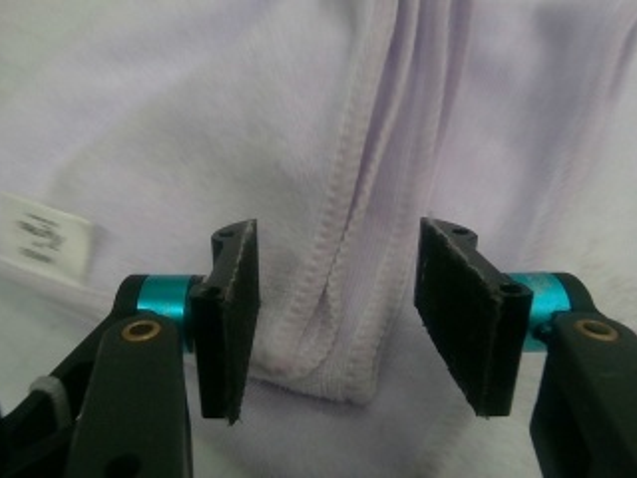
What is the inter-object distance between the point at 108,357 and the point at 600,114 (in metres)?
0.168

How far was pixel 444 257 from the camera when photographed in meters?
0.091

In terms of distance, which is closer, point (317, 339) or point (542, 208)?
point (317, 339)

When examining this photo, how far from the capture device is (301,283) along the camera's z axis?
0.120 metres

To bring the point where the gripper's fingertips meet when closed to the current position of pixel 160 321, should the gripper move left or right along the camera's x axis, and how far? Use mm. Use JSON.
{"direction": "left", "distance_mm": 28}

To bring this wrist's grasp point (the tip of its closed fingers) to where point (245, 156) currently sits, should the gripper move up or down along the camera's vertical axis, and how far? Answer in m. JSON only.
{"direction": "up", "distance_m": 0.038}

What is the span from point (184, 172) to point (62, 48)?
13.1 cm

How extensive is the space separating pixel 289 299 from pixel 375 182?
0.052m

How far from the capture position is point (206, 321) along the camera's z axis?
0.072 metres

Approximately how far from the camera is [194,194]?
0.163m

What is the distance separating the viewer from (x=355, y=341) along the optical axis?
124mm

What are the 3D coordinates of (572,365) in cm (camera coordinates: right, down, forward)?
(3.6, 1.8, 6.4)

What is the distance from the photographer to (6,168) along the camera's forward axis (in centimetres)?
18.6

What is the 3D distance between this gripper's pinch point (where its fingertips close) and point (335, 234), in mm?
16

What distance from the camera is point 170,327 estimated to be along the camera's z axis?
6.8cm

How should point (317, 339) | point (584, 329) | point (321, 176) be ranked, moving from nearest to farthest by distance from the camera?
point (584, 329)
point (317, 339)
point (321, 176)

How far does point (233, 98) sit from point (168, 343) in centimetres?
13.7

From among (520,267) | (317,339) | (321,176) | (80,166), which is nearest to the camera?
(317,339)

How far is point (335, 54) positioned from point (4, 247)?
0.501 ft

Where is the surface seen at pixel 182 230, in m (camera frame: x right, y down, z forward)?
(-0.049, -0.003, 0.154)

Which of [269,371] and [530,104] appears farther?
[530,104]

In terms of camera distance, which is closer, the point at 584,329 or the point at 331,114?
the point at 584,329

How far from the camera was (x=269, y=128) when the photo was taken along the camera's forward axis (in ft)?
0.552

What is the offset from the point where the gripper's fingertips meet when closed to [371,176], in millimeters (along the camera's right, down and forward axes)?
(15, -27, 31)

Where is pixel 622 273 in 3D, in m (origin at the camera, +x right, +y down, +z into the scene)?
(0.085, 0.010, 0.126)

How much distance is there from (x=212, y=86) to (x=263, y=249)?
0.090 m

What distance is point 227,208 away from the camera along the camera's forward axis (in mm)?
157
